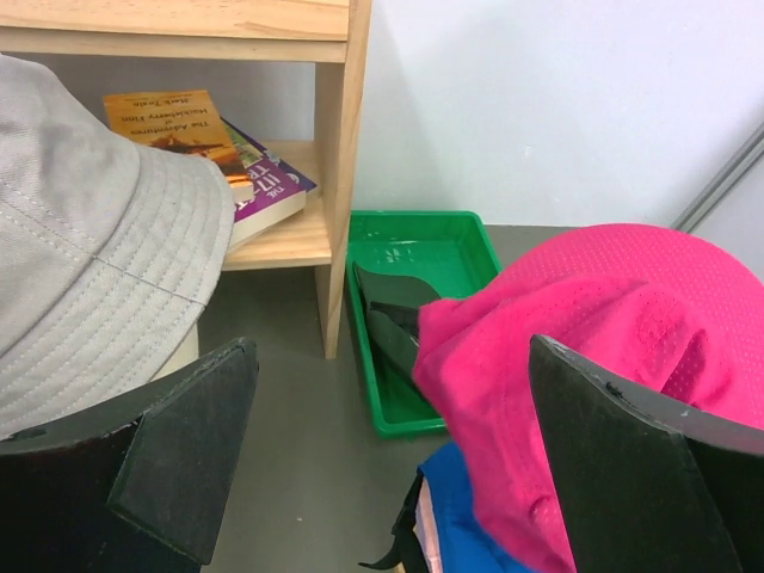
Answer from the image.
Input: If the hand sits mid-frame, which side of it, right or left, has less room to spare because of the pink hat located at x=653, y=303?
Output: right
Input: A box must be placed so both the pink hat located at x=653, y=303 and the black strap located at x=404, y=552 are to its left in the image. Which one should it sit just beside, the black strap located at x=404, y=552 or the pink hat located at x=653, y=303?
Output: the pink hat
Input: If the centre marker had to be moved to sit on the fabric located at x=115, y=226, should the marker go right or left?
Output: left
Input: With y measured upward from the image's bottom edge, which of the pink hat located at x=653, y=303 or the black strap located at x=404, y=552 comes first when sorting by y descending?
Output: the pink hat
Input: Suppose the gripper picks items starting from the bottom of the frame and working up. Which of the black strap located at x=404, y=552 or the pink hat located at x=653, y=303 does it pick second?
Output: the pink hat
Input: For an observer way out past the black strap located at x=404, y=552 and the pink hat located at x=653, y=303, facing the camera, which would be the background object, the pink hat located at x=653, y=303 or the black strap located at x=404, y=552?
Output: the pink hat
